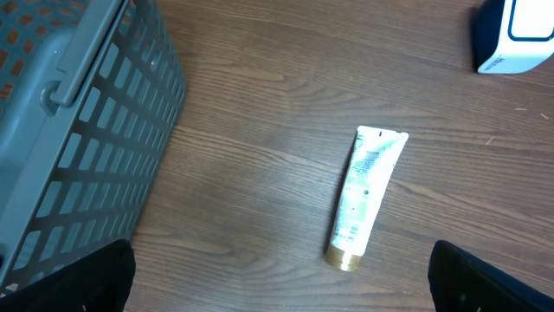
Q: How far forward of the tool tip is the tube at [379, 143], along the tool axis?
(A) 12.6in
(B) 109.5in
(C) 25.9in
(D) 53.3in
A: (A) 12.6in
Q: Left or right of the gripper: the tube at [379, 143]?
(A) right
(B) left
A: (A) right
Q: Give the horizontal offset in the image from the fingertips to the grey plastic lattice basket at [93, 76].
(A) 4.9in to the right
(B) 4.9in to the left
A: (B) 4.9in to the left
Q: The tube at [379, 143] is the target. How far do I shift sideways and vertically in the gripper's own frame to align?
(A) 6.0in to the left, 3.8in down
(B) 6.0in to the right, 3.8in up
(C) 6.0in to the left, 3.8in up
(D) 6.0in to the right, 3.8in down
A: (D) 6.0in to the right, 3.8in down
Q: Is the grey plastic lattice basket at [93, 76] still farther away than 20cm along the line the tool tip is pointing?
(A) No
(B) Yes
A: (A) No
